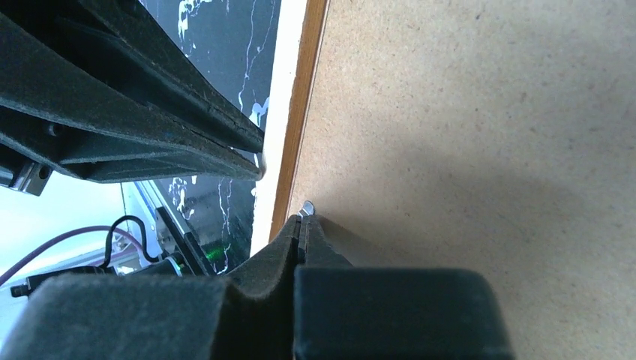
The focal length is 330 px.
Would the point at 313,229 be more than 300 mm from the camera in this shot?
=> nope
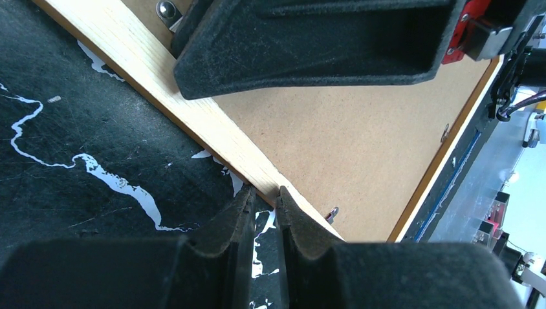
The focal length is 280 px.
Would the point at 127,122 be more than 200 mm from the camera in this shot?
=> nope
